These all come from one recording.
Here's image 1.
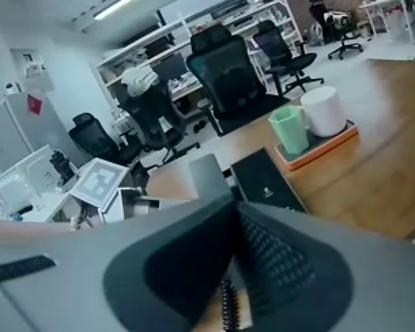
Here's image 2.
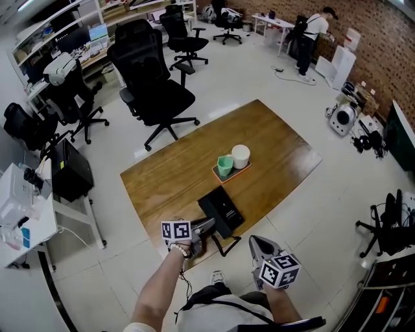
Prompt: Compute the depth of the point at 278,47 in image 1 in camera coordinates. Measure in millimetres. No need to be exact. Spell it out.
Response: Two thousand one hundred twenty-five millimetres.

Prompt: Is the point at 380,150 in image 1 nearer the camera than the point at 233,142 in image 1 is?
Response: Yes.

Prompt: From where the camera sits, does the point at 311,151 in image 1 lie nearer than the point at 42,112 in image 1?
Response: Yes.

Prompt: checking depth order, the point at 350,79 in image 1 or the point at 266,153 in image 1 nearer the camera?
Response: The point at 266,153 in image 1.

